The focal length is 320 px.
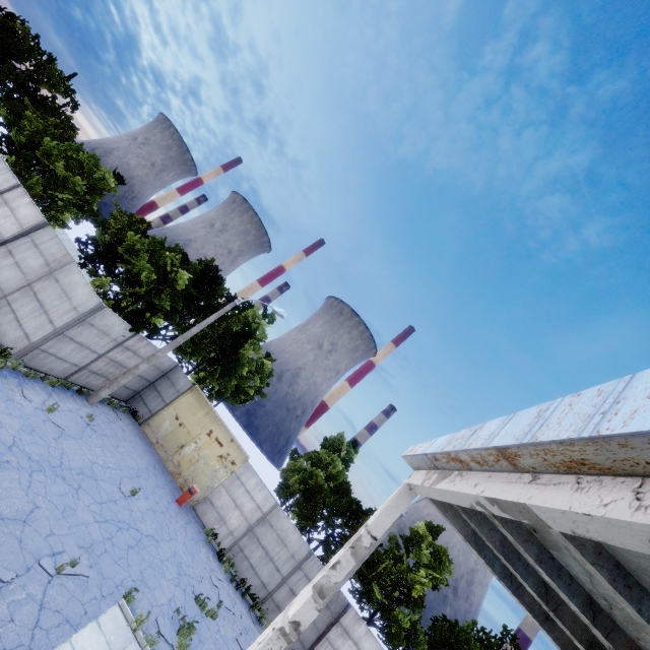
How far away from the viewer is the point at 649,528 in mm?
2129

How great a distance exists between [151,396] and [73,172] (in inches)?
542

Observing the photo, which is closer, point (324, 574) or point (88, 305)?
point (324, 574)

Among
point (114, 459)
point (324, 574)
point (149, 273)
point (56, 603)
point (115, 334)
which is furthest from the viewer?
point (149, 273)

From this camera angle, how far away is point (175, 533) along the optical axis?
47.5 ft

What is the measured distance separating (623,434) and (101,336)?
17313 mm

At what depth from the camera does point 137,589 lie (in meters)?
9.26

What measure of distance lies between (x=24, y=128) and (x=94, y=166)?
452 cm

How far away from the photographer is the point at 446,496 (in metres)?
5.36

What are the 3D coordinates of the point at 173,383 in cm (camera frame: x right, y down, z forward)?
(-969, 373, 2073)

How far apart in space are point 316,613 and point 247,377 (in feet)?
102

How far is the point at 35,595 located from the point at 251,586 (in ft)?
41.3

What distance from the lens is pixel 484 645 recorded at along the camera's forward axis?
55.1 feet

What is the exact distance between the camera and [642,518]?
2178 mm

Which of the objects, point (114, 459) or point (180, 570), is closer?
point (180, 570)

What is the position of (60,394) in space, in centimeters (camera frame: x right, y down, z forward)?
(-1137, 299, 1396)

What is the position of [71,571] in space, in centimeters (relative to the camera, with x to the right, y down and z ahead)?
(-649, 631, 832)

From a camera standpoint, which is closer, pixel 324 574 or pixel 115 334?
pixel 324 574

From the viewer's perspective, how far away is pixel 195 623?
11.4 metres

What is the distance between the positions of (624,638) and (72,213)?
25451 mm

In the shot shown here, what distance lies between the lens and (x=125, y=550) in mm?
10766

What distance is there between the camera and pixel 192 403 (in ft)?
66.7

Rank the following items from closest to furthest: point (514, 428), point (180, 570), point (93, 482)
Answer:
1. point (514, 428)
2. point (93, 482)
3. point (180, 570)
